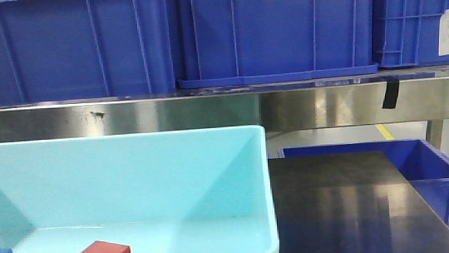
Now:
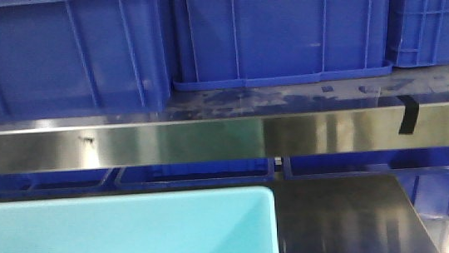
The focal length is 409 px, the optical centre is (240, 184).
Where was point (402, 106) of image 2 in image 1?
[384, 82]
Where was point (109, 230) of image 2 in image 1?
[115, 167]
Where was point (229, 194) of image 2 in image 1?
[224, 129]
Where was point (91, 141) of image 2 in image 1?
[102, 116]
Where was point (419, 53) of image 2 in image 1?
[402, 54]
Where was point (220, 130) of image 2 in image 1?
[220, 104]
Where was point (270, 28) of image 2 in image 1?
[266, 34]
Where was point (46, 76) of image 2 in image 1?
[64, 63]
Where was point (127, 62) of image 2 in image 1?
[137, 52]
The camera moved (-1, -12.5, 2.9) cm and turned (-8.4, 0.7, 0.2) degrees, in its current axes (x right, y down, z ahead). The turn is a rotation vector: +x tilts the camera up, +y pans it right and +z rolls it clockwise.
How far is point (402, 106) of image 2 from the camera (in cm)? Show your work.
Match in image 1: (384, 82)
Lens distortion: small
Without the rotation = (384, 82) rotated by (8.4, -0.7, -0.2) degrees = (385, 15)
Shift in y = 15 − 106 = -91 px
Pixels from centre = 15 − 184 = -169 px
Depth = (focal length × move down − pixels from centre × move ahead) ÷ shift = (409 × (-12.5) − (-169) × 2.9) ÷ (-91) = (-5112.5 − (-490.1)) ÷ (-91) = -4622.4 ÷ (-91) = 50.8 cm
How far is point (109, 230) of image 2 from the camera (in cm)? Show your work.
Match in image 1: (115, 167)
Lens distortion: small
Without the rotation = (115, 167) rotated by (8.4, -0.7, -0.2) degrees = (107, 106)
Shift in y = 106 − 230 = -124 px
Pixels from centre = 106 − 184 = -78 px
Depth = (focal length × move down − pixels from centre × move ahead) ÷ shift = (409 × (-12.5) − (-78) × 2.9) ÷ (-124) = (-5112.5 − (-226.2)) ÷ (-124) = -4886.3 ÷ (-124) = 39.4 cm
